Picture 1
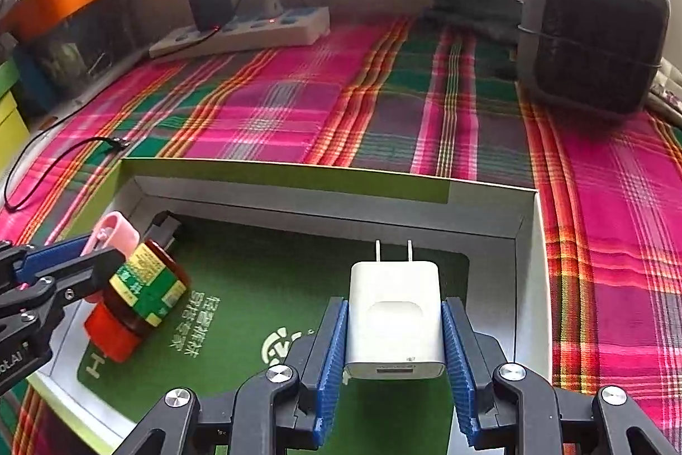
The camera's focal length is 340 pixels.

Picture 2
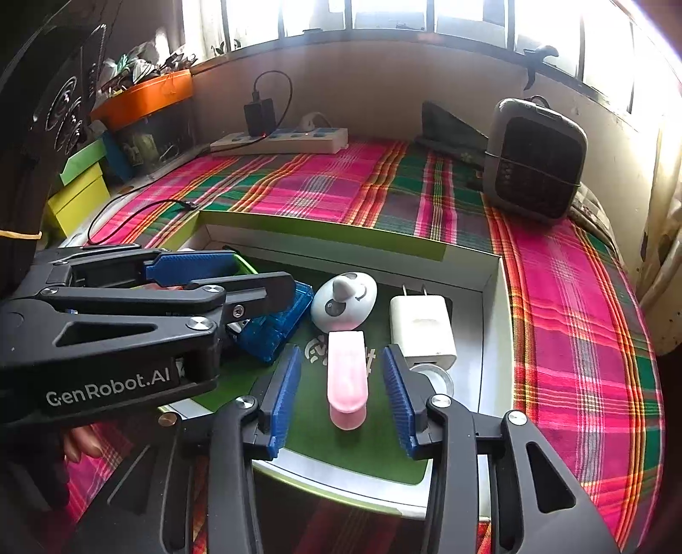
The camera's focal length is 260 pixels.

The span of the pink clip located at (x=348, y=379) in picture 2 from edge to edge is 1.7 cm.
